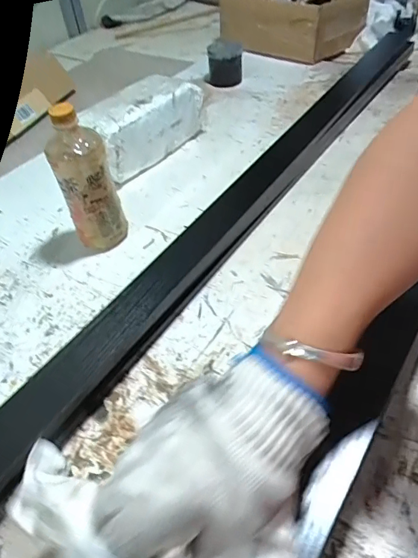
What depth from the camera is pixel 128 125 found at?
0.728 m

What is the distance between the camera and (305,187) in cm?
72.0

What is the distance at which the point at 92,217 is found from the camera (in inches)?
23.91

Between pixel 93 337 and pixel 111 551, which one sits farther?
pixel 93 337

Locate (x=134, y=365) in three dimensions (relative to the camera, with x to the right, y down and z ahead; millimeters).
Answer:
(-85, 98, 498)

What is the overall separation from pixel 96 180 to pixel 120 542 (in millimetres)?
448

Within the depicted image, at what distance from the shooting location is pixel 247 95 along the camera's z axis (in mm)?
1029

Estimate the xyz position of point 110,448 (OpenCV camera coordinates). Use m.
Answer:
(-0.096, 0.164, 0.428)

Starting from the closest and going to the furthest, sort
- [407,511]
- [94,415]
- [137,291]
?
[407,511]
[94,415]
[137,291]

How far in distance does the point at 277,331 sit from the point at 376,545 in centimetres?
21.2

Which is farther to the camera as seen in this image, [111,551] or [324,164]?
[324,164]

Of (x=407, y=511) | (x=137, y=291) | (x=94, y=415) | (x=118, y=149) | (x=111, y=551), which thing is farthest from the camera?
(x=118, y=149)

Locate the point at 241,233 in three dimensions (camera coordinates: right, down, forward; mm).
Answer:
(48, -67, 651)

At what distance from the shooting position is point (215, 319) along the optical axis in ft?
1.763

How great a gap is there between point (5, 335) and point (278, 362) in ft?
1.343

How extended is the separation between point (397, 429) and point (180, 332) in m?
0.251

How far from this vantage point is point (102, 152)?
1.843 feet

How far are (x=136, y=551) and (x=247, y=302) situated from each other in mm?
359

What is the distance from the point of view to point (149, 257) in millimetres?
632

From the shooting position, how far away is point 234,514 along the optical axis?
23.2 centimetres

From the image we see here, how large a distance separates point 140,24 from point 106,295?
1285 mm

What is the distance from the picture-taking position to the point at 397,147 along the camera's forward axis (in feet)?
0.881

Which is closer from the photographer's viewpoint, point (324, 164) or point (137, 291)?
point (137, 291)
